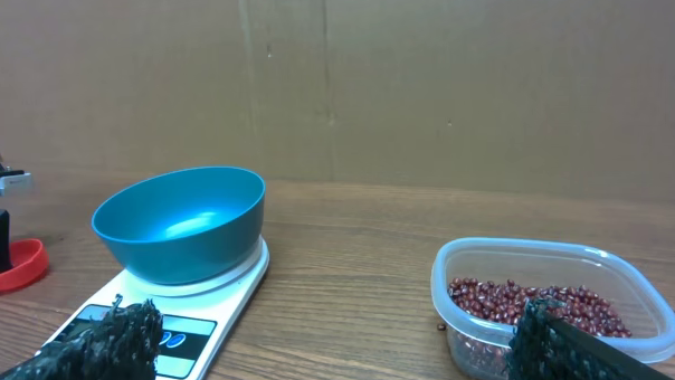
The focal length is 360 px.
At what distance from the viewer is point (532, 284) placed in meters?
0.33

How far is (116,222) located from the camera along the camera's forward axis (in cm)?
37.8

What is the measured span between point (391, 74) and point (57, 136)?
28.55 inches

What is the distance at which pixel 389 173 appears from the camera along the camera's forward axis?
2.041 feet

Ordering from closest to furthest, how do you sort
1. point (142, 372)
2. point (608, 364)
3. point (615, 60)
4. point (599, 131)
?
1. point (608, 364)
2. point (142, 372)
3. point (615, 60)
4. point (599, 131)

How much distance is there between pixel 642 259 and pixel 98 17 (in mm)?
894

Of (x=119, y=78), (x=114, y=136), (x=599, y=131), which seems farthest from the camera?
(x=114, y=136)

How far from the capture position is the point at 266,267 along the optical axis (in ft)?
1.34

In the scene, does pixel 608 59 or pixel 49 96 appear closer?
pixel 608 59

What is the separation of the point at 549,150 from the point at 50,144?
38.66 inches

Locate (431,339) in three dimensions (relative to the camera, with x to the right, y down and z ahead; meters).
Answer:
(0.085, 0.134, 0.323)

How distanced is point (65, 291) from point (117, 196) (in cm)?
13.0

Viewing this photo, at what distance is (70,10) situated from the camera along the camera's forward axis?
65.1 centimetres

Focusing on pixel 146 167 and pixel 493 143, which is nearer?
pixel 493 143

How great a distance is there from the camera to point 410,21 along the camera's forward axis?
0.52 meters

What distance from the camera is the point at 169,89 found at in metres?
0.67

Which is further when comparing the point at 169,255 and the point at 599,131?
the point at 599,131

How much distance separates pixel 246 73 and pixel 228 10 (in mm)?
98

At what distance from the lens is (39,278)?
1.418 feet

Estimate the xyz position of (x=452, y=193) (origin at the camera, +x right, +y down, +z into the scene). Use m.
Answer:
(0.187, 0.006, 0.590)

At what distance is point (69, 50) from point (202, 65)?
283 millimetres

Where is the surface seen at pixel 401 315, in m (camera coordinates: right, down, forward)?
(0.063, 0.122, 0.351)

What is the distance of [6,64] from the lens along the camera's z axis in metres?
0.74
